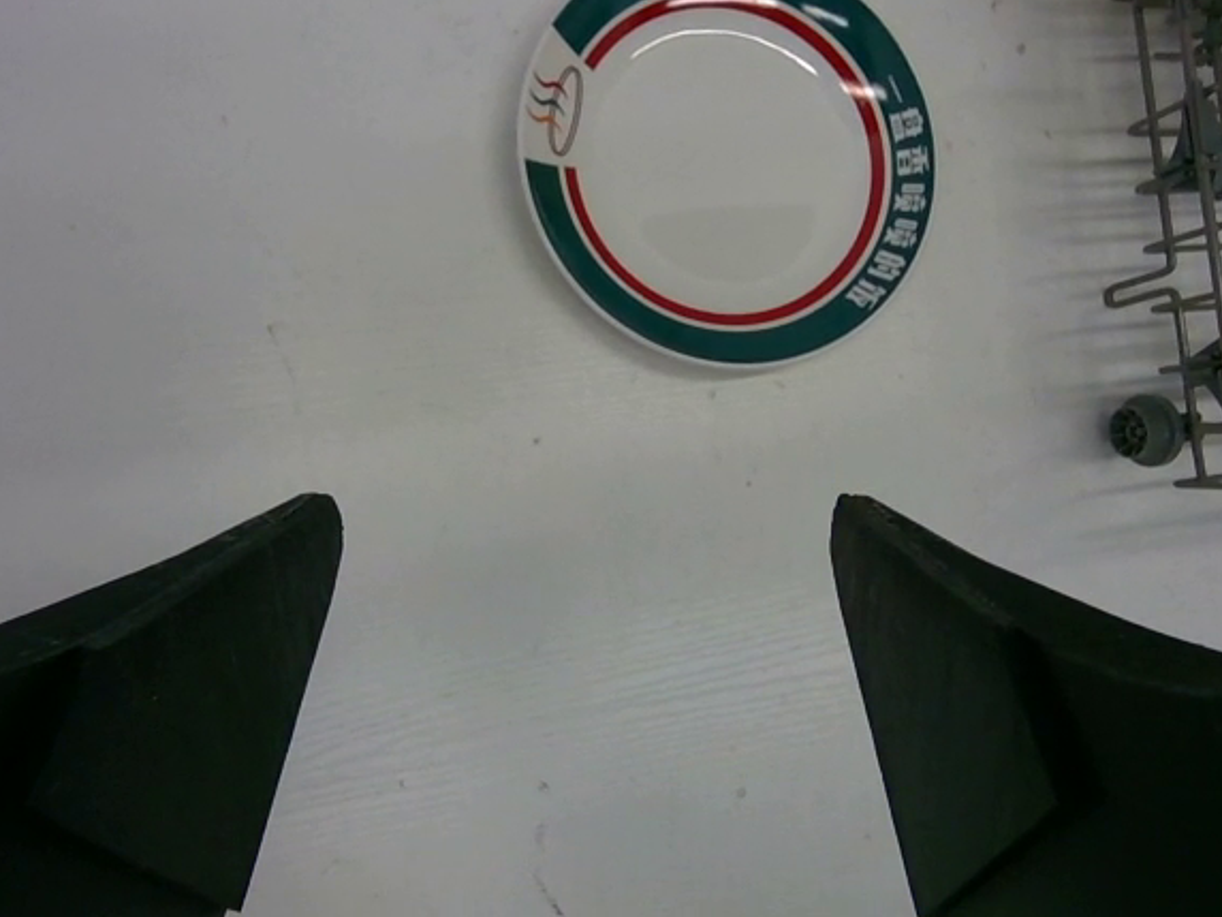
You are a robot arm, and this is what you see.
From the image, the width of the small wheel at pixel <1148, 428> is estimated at 3.4cm.
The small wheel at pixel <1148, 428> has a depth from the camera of 39.3cm.
